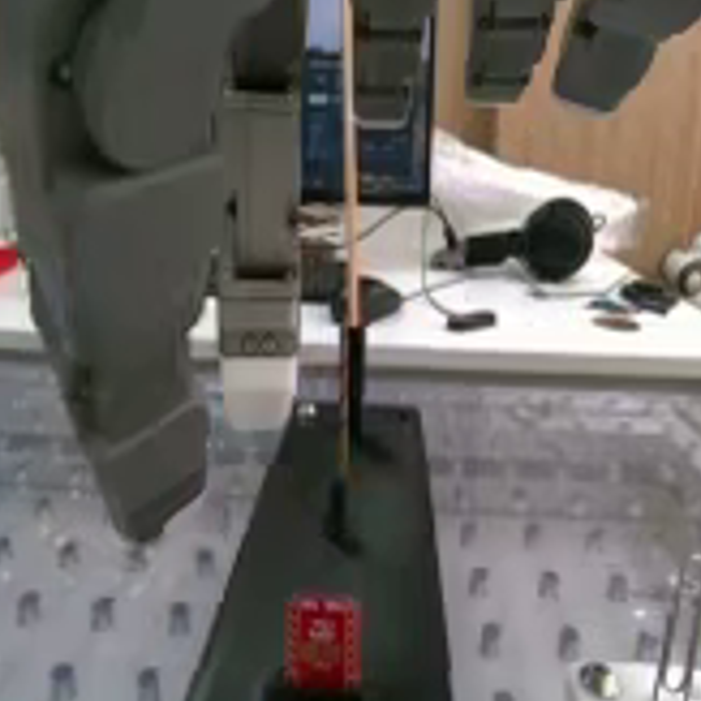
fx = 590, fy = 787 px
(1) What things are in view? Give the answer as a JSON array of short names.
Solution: ["grey robot fingers", "screen", "white table", "black round object with a handle", "cables", "black board", "red circuit board", "thin upright rod", "patterned surface"]
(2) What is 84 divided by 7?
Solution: 12
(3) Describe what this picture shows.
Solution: Grey robotic fingers hang over a patterned surface holding a long black board with a small red circuit board on it, with a cluttered white table and a screen behind.
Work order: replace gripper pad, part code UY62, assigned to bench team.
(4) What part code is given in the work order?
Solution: UY62
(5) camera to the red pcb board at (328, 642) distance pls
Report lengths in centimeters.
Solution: 14.7 cm
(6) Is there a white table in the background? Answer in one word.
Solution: Yes
